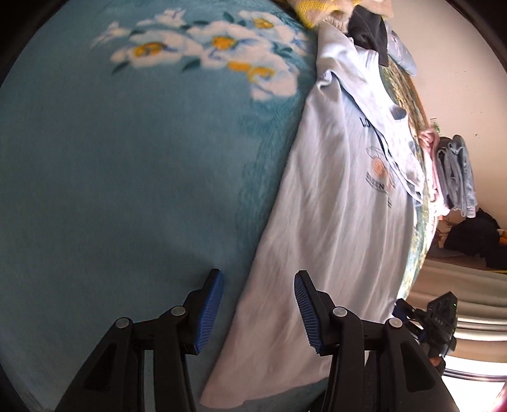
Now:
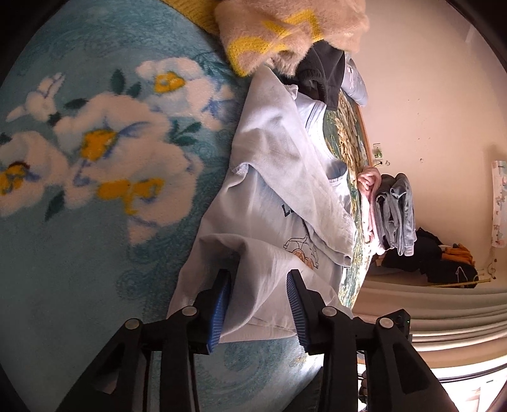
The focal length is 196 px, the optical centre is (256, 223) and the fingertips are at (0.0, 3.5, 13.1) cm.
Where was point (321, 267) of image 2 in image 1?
[397, 191]
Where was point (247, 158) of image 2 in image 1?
[330, 68]
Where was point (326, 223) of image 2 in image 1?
[396, 151]
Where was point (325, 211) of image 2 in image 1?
[394, 140]
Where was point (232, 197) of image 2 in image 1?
[324, 93]
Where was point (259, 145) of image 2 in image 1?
[335, 63]
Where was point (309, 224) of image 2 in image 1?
[384, 139]
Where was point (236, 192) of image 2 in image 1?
[327, 91]
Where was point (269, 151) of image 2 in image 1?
[343, 70]
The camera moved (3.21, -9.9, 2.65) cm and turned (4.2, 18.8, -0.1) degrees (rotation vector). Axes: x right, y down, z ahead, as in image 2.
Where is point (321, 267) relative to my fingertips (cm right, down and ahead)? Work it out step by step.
Same point in image 1: (397, 191)
Lens distortion: too large to triangulate
Depth ≈ 28.4 cm
Right of the camera ≈ 10.1 cm
Down from the camera ≈ 6.9 cm
From the fingertips = (right, down, depth) - fingertips = (10.1, 6.9, 28.4) - (0.0, 3.5, 13.1) = (10.1, 3.4, 15.3) cm
Between the fingers? no
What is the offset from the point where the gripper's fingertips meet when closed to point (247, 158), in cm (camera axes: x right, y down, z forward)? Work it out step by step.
Same point in image 1: (330, 68)
Lens distortion: too large to triangulate
Depth ≈ 14.9 cm
Right of the camera ≈ -0.7 cm
Down from the camera ≈ -5.1 cm
From the fingertips = (right, down, depth) - fingertips = (-0.7, -5.1, 14.9) - (0.0, 3.5, 13.1) = (-0.7, -8.6, 1.8) cm
Between the fingers? no
